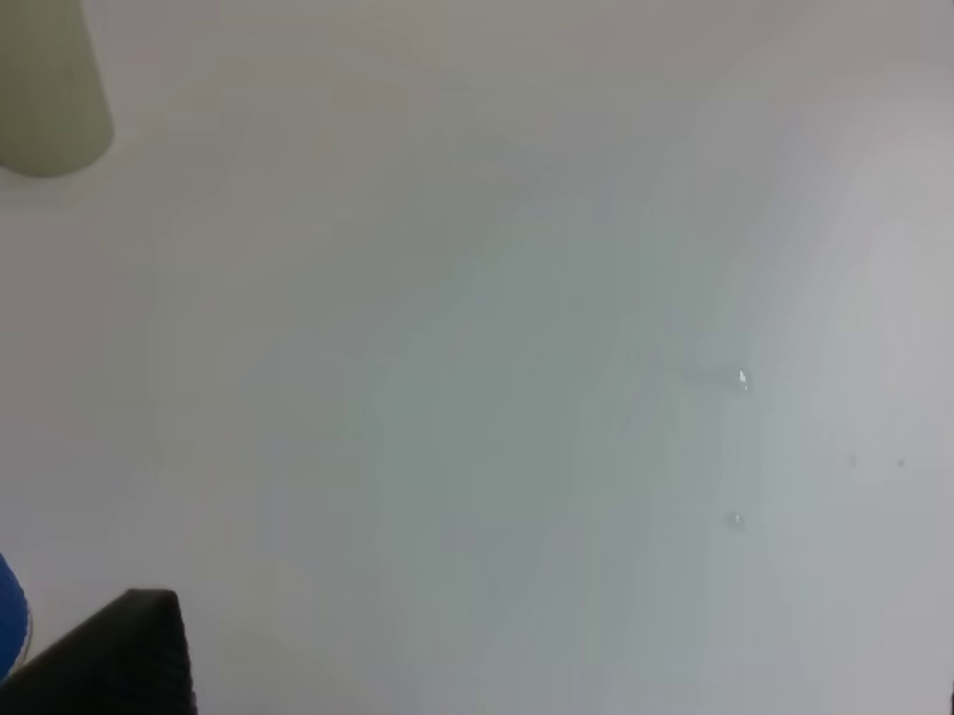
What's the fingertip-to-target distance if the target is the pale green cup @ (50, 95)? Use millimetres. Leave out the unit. 414
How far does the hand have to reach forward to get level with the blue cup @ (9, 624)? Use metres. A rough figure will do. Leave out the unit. 0.18
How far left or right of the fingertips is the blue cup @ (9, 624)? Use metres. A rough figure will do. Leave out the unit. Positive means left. 0.16
